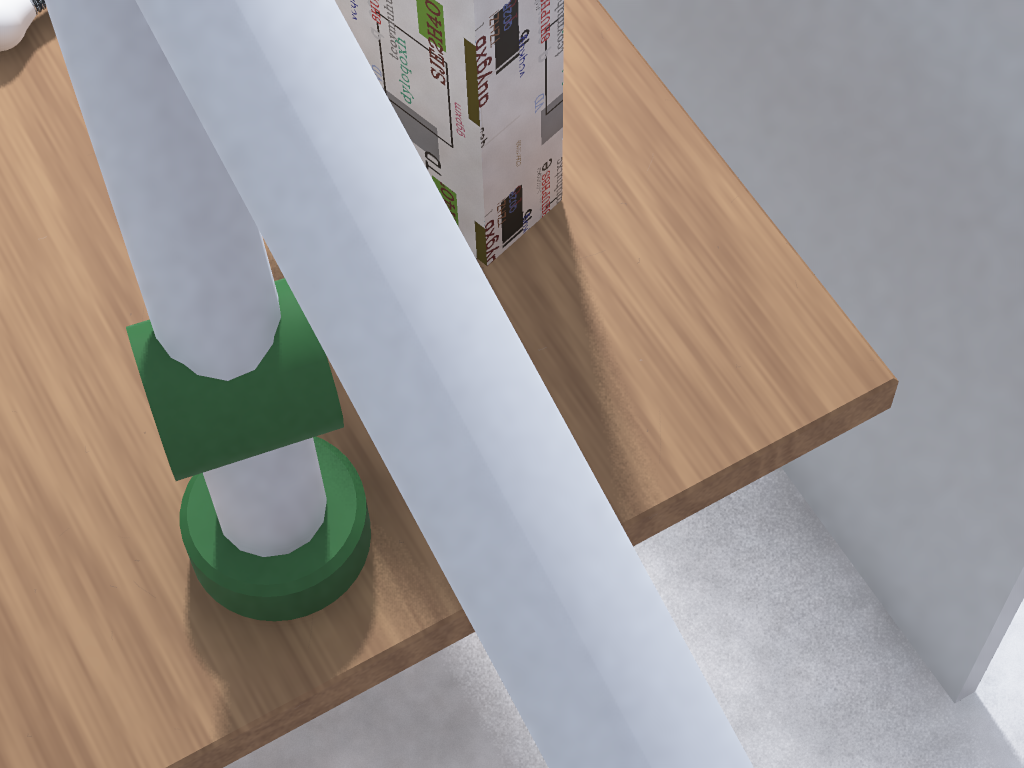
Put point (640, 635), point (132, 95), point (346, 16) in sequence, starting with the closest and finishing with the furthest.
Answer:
point (640, 635) → point (132, 95) → point (346, 16)

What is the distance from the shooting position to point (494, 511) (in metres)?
0.504

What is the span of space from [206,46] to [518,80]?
369 millimetres

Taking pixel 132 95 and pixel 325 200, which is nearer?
pixel 325 200

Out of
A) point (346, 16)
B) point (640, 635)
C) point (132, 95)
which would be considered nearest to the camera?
point (640, 635)

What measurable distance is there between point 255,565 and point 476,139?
8.55 inches

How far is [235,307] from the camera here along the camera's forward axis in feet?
2.348

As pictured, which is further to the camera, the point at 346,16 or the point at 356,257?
the point at 346,16

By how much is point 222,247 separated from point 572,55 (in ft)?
1.276

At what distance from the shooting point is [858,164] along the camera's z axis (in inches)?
49.15

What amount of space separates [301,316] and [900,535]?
2.708 ft

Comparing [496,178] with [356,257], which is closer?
[356,257]

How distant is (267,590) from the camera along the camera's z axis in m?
0.848

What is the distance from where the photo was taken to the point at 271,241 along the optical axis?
525 mm

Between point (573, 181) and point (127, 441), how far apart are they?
10.35 inches

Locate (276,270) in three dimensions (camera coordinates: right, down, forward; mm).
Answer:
(-118, -57, 973)

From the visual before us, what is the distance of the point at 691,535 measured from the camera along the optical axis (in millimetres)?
1599

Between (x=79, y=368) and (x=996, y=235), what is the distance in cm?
53.5

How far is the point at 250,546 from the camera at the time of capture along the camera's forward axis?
0.849 meters

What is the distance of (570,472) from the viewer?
0.513 meters

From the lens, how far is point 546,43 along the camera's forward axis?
0.872m

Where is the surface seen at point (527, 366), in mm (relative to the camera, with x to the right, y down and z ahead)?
(4, -5, 522)

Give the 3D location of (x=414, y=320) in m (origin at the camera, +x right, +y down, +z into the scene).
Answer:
(-0.026, -0.017, 0.507)
